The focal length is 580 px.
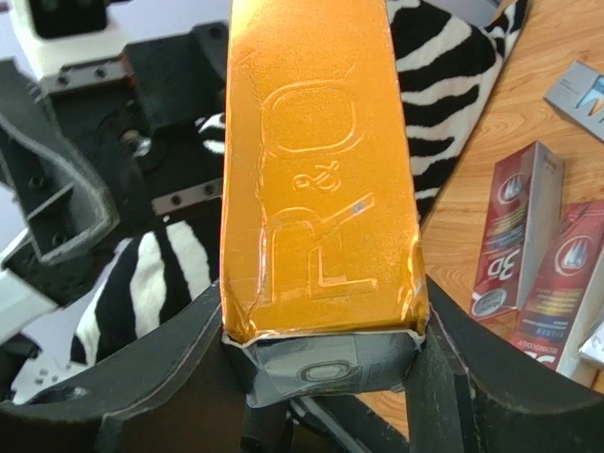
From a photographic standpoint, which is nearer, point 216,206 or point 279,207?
point 279,207

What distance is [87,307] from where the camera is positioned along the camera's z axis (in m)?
0.755

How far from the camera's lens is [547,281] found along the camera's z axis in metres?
0.447

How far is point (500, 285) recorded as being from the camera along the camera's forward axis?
19.42 inches

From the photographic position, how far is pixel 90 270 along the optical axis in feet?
1.381

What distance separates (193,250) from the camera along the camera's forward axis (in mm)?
711

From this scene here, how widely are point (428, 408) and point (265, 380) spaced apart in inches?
1.34

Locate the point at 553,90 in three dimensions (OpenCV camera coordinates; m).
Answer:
(0.260, -0.140, 0.587)

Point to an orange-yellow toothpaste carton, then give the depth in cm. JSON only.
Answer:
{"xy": [318, 141], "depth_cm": 12.4}

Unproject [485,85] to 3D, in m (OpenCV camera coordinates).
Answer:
(0.249, -0.191, 0.777)

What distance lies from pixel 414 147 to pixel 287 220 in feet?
2.132

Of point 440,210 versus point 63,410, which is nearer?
point 63,410

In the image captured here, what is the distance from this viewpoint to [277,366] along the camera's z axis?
11.8cm

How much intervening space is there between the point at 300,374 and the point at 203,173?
0.224m

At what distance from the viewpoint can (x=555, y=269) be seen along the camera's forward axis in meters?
0.447

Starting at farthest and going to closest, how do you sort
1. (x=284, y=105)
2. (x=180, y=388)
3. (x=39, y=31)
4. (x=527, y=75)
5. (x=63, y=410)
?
(x=527, y=75) → (x=39, y=31) → (x=284, y=105) → (x=180, y=388) → (x=63, y=410)

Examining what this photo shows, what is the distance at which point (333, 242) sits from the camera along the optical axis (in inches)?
4.46

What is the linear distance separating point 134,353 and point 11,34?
0.816 meters
